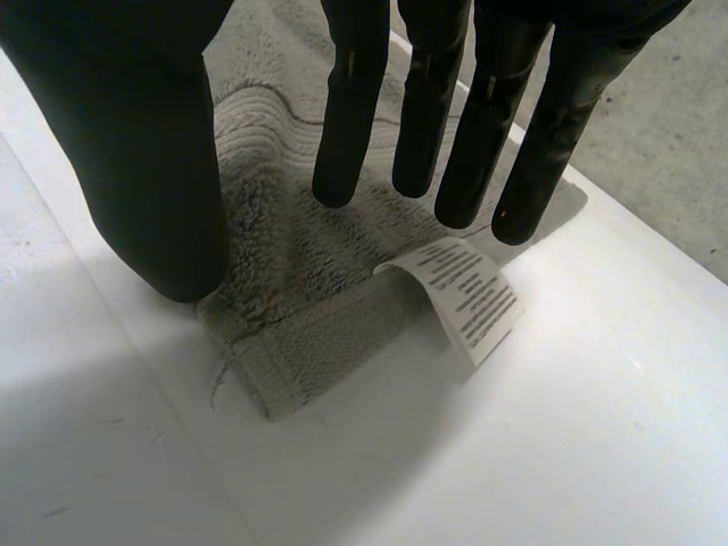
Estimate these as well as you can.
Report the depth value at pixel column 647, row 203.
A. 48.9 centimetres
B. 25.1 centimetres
A
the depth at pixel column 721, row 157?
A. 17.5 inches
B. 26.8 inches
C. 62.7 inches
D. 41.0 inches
A
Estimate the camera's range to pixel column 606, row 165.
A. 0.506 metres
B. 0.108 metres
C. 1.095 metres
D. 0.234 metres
A
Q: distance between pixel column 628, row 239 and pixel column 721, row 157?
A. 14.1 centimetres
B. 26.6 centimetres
A
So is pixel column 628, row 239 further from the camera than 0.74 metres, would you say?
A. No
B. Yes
A
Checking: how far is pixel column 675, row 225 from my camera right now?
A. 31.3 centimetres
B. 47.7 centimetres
B
